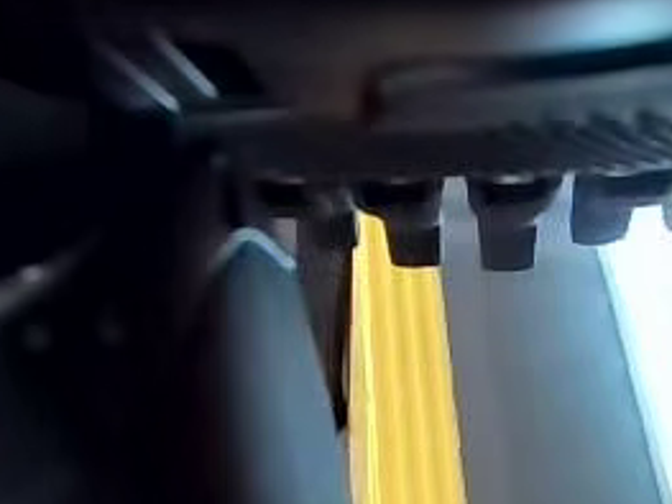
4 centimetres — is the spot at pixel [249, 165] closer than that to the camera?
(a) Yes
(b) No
b
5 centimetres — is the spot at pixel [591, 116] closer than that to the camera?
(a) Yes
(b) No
b
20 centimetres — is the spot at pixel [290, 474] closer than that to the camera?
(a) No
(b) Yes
b
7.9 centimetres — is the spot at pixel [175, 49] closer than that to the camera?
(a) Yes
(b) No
a
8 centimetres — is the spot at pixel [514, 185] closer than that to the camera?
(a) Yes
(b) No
b
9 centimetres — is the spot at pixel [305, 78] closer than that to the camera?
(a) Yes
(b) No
a
